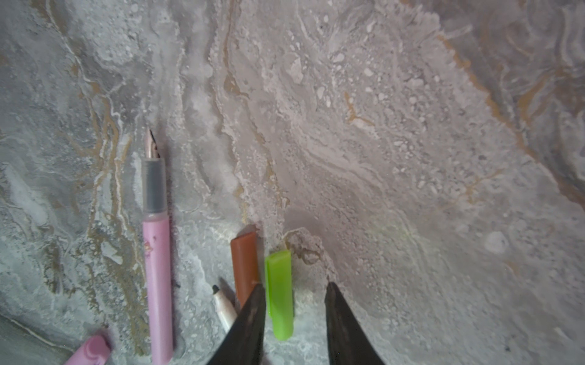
Find the distance between point (339, 37) and the camera.
A. 10 centimeters
B. 5 centimeters
A
How far away does point (300, 91) sit from the point where this was shot?
A. 6 centimeters
B. 10 centimeters
C. 3 centimeters
B
Estimate the distance that separates point (345, 210) and point (534, 288).
A. 5 centimeters
B. 7 centimeters
C. 10 centimeters
C
Range to point (345, 210)?
A. 11 centimeters
B. 23 centimeters
A
Between point (189, 207) and point (348, 343), how far is it?
A. 5 centimeters
B. 10 centimeters
B
From the camera's viewpoint, is point (348, 343) closer in than point (534, 288)?
A. Yes
B. No
A
